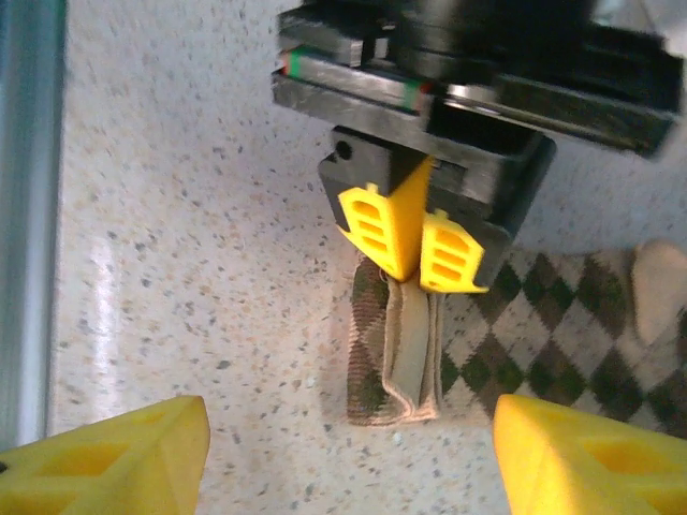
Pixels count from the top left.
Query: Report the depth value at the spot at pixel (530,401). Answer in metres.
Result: About 0.084 metres
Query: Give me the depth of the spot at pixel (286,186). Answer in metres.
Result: About 0.199 metres
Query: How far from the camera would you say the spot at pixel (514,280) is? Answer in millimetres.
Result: About 189 millimetres
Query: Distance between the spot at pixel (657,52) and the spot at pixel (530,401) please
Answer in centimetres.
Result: About 9.1 centimetres
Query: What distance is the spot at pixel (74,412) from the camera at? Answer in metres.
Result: About 0.156 metres
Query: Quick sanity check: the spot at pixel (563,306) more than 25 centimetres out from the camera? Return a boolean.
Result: False
